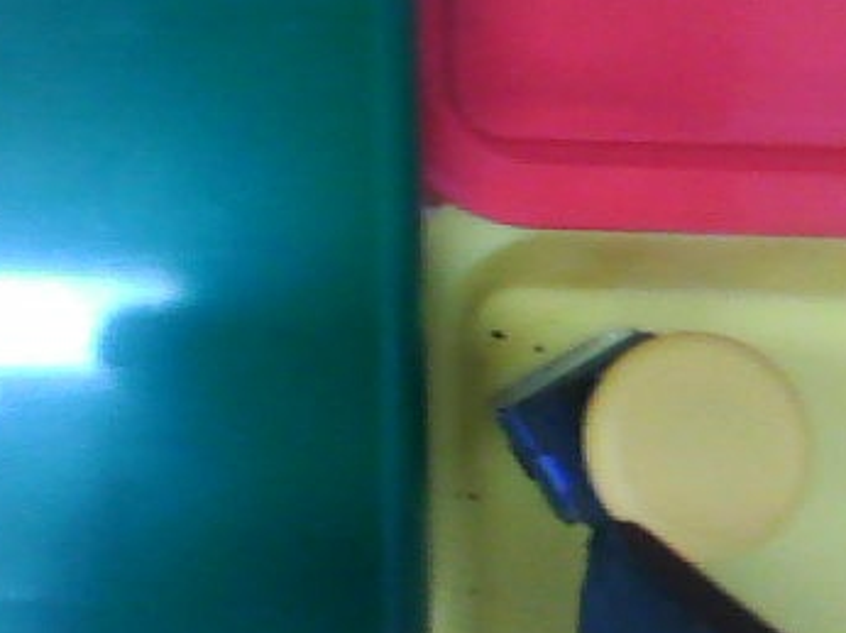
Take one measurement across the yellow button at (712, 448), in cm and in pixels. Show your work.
Physical size ≈ 3.8 cm
Edge pixels: (597, 385), (798, 496)
Apparent size = sqrt((798 - 597)^2 + (496 - 385)^2) = 230 px
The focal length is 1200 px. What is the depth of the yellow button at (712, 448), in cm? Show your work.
Distance from the camera = focal length * physical size / apparent size = 1200 * 3.8 / 230 = 19.8 cm
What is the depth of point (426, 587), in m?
0.216
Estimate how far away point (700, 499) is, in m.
0.205
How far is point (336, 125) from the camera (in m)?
0.213
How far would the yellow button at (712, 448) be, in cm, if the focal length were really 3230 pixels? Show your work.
Distance from the camera = focal length * physical size / apparent size = 3230 * 3.8 / 230 = 53.4 cm
